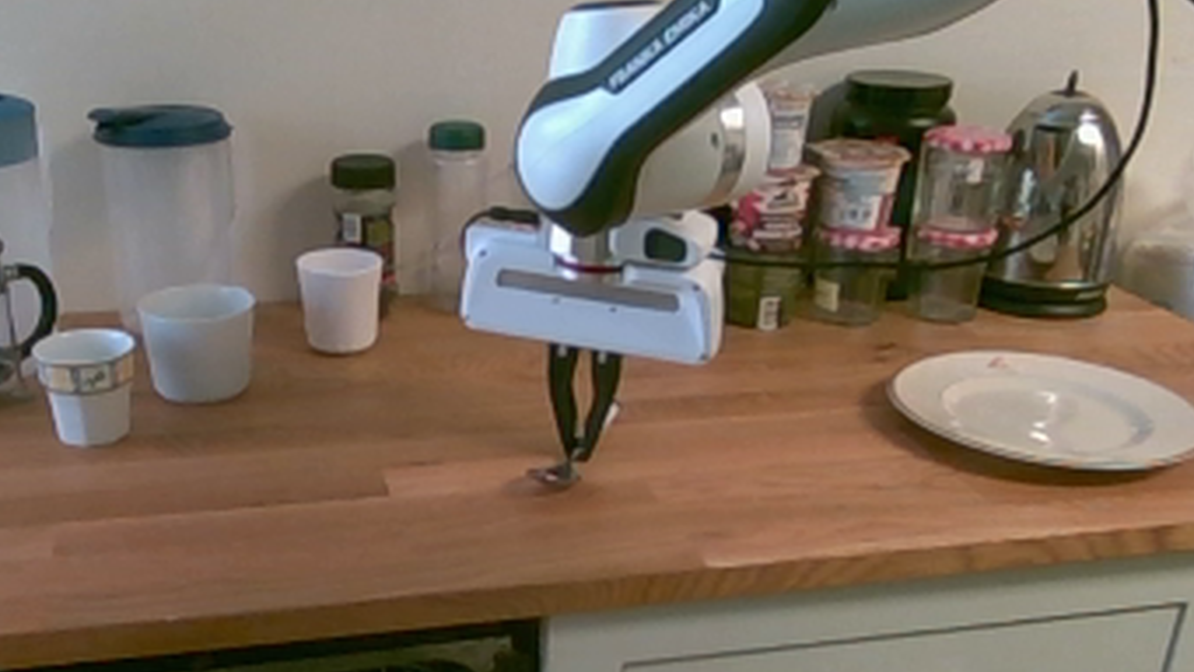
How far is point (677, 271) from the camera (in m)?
1.010
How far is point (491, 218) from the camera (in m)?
1.070
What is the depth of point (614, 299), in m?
1.049
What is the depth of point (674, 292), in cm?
102.9
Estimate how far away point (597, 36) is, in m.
0.948
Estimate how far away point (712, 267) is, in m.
1.031
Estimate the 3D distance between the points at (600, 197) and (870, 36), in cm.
18.1
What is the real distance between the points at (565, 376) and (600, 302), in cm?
7.2
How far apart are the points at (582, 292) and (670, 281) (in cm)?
7.1
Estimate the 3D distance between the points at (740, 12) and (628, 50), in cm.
7.9
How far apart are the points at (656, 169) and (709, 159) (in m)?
0.048
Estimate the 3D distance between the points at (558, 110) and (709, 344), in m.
0.247
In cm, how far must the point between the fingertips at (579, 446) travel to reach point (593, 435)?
2.5
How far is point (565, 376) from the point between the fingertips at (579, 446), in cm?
6.6
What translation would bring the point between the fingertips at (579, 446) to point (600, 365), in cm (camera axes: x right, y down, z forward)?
1.0, -6.1, -4.9
